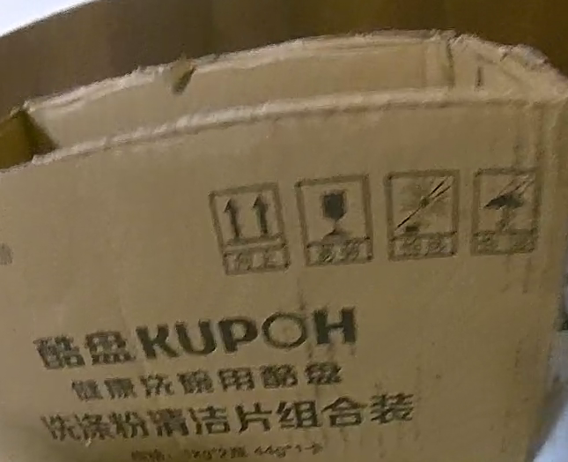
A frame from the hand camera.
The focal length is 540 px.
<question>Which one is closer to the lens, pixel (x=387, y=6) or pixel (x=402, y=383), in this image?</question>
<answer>pixel (x=402, y=383)</answer>
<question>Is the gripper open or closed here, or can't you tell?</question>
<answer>I can't tell, because no gripper is clearly visible in this photo.</answer>
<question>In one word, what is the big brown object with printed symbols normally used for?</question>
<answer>Packaging</answer>
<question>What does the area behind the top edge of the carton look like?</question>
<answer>It is a plain, blurry brown area, with a paler patch at the upper left.</answer>
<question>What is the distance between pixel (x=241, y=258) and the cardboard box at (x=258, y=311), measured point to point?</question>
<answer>0.7 inches</answer>
